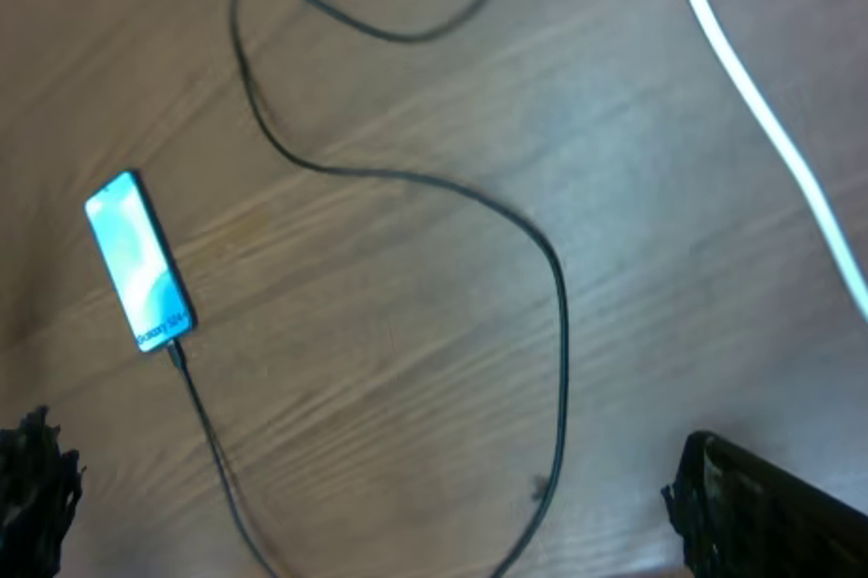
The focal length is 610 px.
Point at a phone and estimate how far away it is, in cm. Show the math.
Position in the image: (151, 292)
Edge pixels: (107, 182), (170, 339)
Size in pixels = sqrt((170 - 107)^2 + (339 - 182)^2) = 169 px
Physical size ≈ 15.9 cm
Depth = focal length * physical size / size in pixels = 610 * 15.9 / 169 = 57.4 cm
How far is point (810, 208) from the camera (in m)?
0.330
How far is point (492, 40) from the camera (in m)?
0.401
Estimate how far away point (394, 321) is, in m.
0.455
